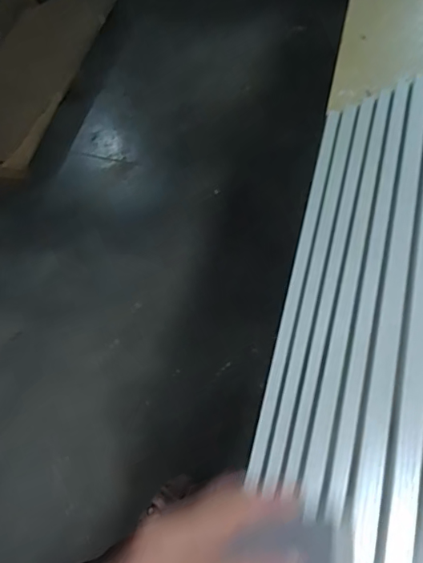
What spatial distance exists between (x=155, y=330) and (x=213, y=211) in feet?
1.451

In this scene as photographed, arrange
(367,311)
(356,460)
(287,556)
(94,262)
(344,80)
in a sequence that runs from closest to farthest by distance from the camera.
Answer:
(287,556), (356,460), (367,311), (344,80), (94,262)

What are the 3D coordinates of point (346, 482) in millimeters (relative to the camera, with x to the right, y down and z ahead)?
(88, 131, 323)

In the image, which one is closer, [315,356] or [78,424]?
[315,356]

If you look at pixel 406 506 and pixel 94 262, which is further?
pixel 94 262

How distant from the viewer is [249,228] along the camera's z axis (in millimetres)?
1547

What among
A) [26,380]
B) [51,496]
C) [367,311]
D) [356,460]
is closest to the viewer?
[356,460]

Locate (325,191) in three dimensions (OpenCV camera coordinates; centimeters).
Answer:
(11.6, -9.1, 49.5)

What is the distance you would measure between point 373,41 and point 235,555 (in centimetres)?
61.3

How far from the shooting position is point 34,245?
1634 mm

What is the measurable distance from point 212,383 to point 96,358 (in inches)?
13.76

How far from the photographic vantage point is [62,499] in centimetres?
128.0

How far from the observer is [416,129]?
45.8cm

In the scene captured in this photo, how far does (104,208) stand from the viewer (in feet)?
5.476

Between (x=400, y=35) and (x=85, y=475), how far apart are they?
1.206 meters

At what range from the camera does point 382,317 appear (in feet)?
1.229

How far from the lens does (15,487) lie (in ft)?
4.357

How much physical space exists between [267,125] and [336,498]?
1.473 m

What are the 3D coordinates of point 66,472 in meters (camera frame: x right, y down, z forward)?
(-0.379, 0.501, 1.315)

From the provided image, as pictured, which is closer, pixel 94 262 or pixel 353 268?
pixel 353 268

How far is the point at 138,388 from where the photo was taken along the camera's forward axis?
54.27 inches

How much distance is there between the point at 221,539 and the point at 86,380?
119.8cm

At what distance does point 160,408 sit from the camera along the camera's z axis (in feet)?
4.381
